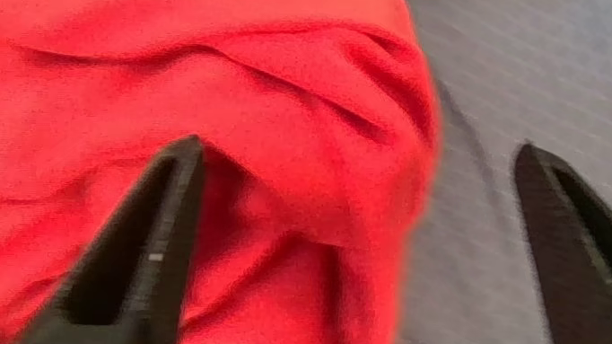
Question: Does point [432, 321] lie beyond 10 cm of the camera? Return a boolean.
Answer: True

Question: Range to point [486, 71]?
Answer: About 20.9 cm.

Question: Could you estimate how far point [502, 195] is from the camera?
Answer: About 20.8 cm.

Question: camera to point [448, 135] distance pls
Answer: About 21.0 cm.

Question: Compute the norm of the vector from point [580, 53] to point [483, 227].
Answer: About 7.1 cm.

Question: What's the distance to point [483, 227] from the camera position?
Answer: About 20.7 cm.

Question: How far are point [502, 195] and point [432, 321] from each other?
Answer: About 5.2 cm.

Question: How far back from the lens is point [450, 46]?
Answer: About 21.2 cm.

